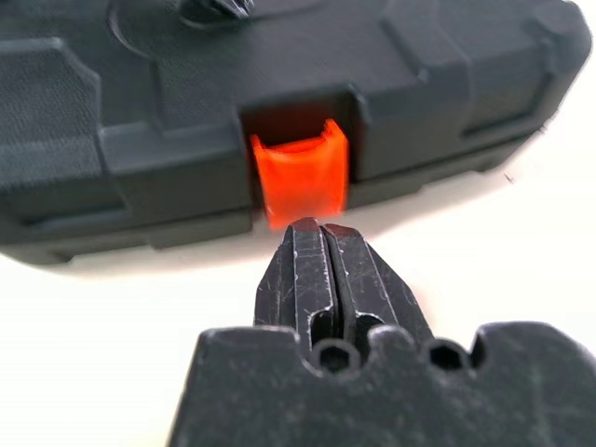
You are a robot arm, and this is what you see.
From the camera's viewpoint, the closer of the point at 362,307 and the orange latch @ 300,182 is the point at 362,307.
Looking at the point at 517,425 and the point at 138,160, what sits nearer the lens is the point at 517,425.
The point at 287,158 has a depth from the camera of 10.2 cm.
The picture puts the point at 167,79 at a depth of 10.2 cm.
The distance of the orange latch @ 300,182 from the point at 80,182 is about 5.9 cm.
The depth of the point at 303,164 is 10.4 cm.
The point at 80,182 is at a depth of 9.5 cm.
